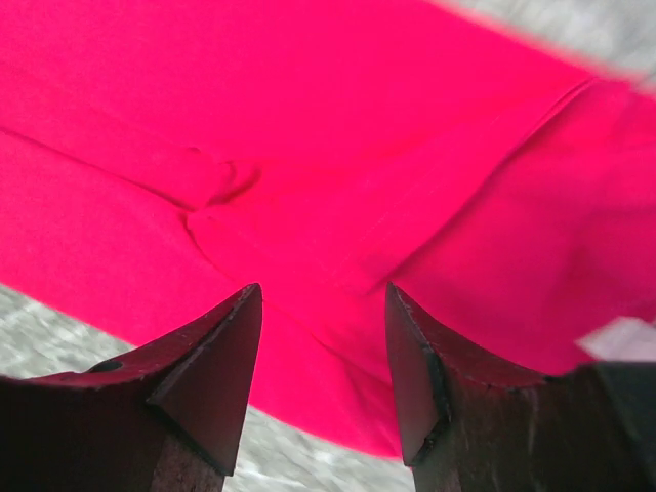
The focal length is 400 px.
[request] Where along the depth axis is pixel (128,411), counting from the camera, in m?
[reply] 0.056 meters
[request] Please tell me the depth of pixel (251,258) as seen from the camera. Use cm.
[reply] 22.2 centimeters
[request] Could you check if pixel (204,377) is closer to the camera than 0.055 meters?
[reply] Nope
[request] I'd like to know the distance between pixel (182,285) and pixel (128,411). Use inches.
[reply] 7.5 inches
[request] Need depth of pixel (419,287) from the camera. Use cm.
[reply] 20.8 centimeters
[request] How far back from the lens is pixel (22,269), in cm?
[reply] 26.1 centimeters
